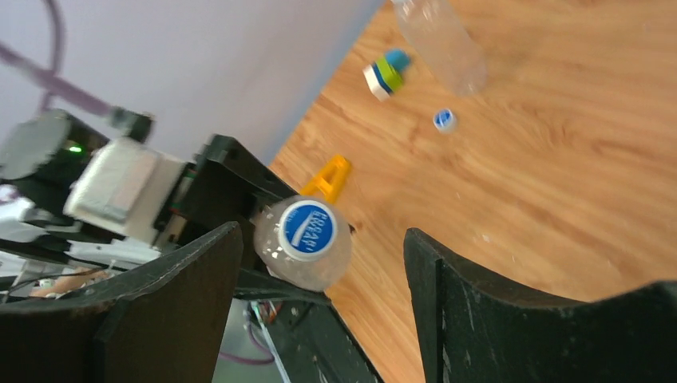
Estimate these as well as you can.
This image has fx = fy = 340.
How much more must the gripper move forward for its fingers to be level with the bottle cap @ (306, 234)? In millimetres, please.
9 millimeters
Relative to the gripper, how far over to the left or right is the bottle cap @ (306, 234)? In millimetres, please.
left by 8 millimeters
